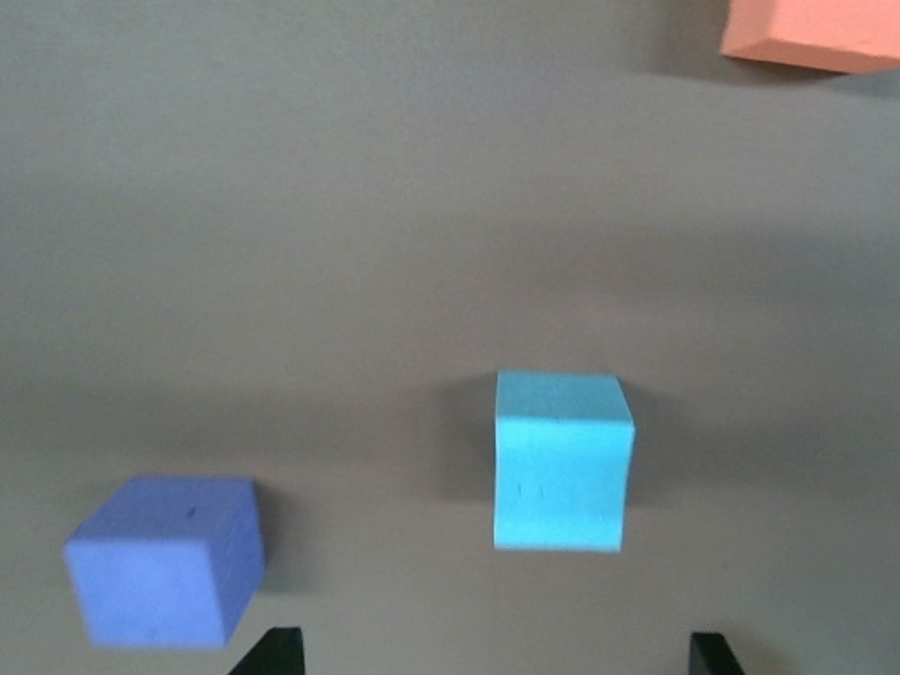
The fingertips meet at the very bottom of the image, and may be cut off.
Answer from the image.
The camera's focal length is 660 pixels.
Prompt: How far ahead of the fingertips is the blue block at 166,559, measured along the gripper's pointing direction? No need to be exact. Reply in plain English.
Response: 128 mm or so.

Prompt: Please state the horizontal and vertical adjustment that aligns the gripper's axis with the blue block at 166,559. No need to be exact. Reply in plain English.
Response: It's 159 mm left and 23 mm down in the gripper's frame.

